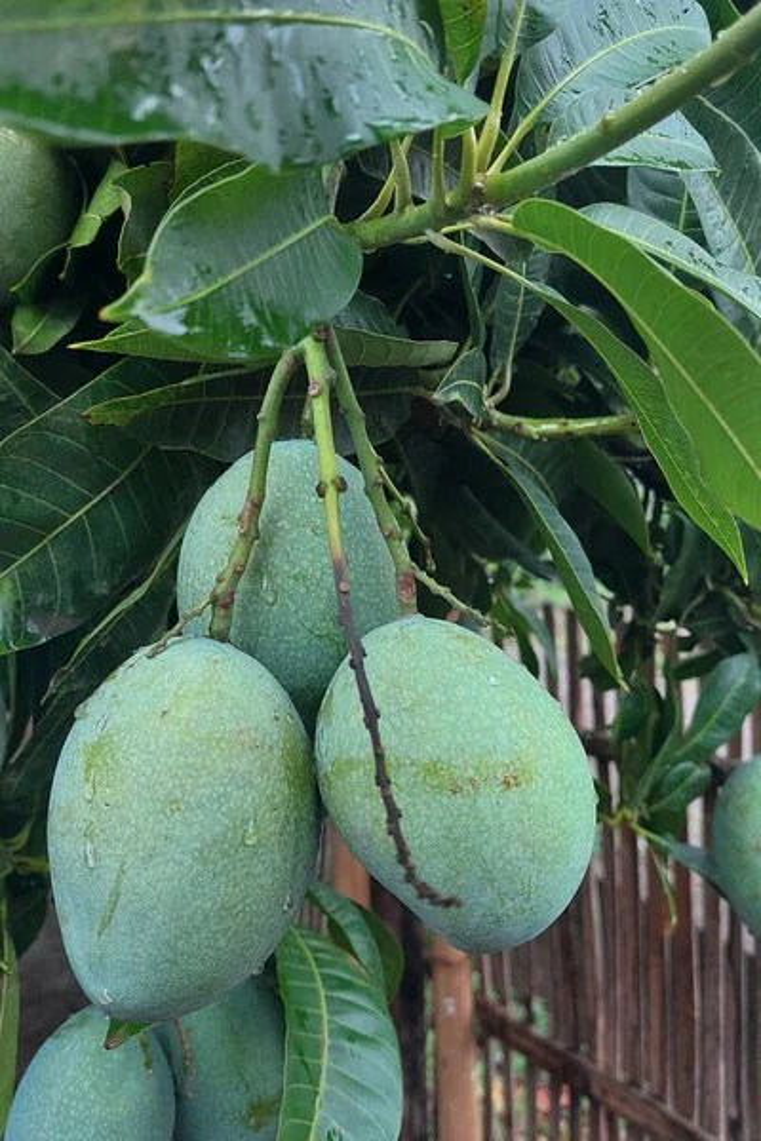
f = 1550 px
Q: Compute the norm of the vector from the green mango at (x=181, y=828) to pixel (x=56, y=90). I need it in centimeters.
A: Approx. 21.7 cm
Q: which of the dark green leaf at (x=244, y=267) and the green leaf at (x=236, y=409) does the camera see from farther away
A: The green leaf
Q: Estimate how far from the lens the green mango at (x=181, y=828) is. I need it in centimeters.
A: Approx. 46.8 cm
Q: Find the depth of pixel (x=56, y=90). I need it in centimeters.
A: Approx. 36.6 cm
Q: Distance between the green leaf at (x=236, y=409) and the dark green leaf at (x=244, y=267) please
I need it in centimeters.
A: Approx. 16.7 cm
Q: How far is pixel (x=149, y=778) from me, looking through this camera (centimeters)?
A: Approx. 47.1 cm
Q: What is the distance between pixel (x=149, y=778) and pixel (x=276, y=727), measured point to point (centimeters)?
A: Approx. 4.4 cm
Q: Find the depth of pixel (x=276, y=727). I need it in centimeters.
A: Approx. 48.9 cm
